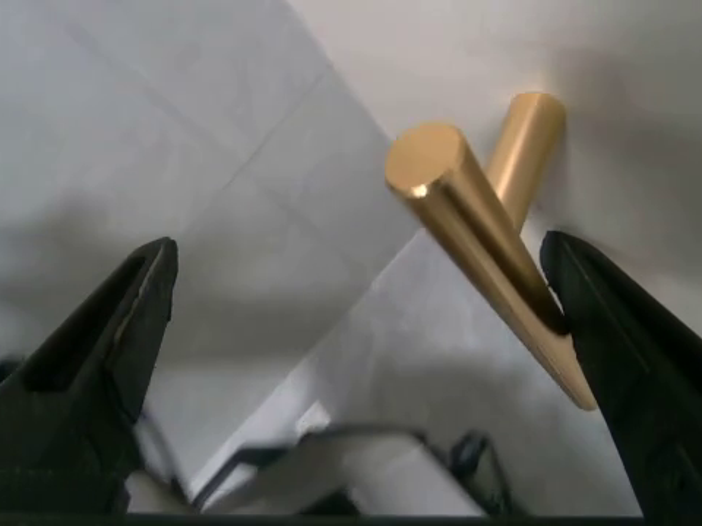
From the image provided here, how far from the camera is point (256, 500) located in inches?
26.41

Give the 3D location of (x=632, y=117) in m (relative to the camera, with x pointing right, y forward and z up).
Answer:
(0.142, 0.251, 0.074)

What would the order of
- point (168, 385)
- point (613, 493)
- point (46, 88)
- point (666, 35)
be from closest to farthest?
point (666, 35) → point (46, 88) → point (613, 493) → point (168, 385)

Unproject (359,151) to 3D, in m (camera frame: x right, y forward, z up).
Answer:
(0.013, 0.778, 0.179)

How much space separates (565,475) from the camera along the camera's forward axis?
0.739 m

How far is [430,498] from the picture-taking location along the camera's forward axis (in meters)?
0.592

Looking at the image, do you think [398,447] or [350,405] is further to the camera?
[350,405]

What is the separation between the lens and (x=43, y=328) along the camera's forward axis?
68.9 centimetres

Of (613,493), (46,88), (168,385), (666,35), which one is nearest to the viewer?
(666,35)

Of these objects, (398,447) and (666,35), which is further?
(398,447)

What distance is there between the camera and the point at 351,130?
74.3cm

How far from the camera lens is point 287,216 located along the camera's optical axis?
31.23 inches

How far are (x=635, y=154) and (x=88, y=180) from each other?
1.904ft

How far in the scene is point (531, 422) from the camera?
31.16 inches

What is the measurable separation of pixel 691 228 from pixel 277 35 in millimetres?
481

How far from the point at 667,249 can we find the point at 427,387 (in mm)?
649

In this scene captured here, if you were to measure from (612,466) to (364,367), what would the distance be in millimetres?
472

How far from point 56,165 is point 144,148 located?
0.103 meters

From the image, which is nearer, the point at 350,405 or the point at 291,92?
the point at 291,92

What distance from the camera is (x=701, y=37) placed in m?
0.189

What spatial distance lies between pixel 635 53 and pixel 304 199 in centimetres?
60.2

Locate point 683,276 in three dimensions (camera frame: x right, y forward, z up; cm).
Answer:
(22.3, 33.4, -0.9)

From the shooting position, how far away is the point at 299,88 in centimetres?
64.4
